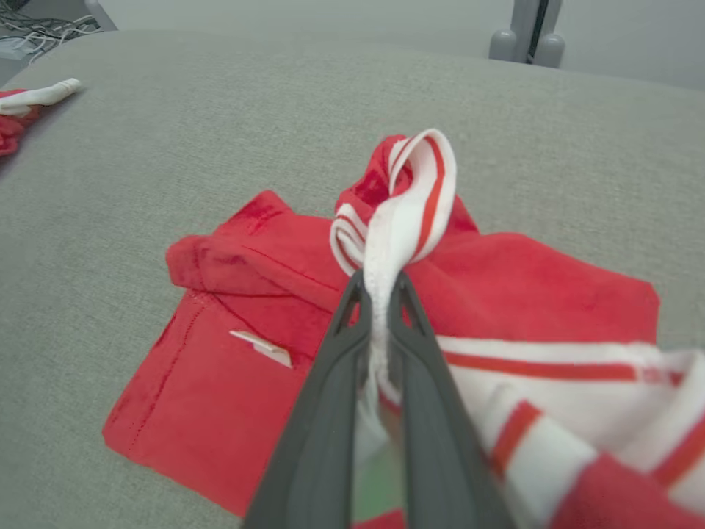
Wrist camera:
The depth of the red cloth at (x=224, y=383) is 20.1 centimetres.
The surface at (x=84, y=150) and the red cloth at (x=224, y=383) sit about 27.0 centimetres from each other.
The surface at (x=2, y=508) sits 21.0 centimetres from the camera.
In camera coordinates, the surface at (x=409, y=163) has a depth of 14.4 centimetres.
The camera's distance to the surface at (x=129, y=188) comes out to 29.2 centimetres.
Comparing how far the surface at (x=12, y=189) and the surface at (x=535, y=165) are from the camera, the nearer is the surface at (x=535, y=165).
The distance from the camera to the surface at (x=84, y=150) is 33.1 centimetres.
